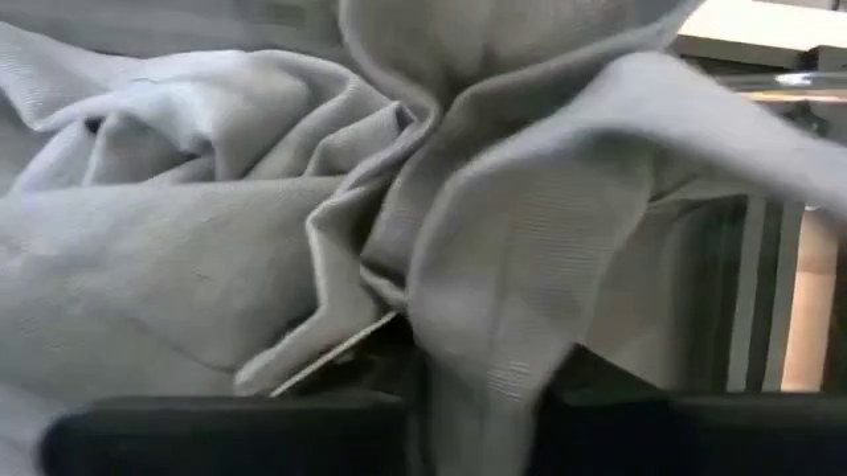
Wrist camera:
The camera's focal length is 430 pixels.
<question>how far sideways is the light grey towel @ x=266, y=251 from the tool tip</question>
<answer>1.9 in left</answer>
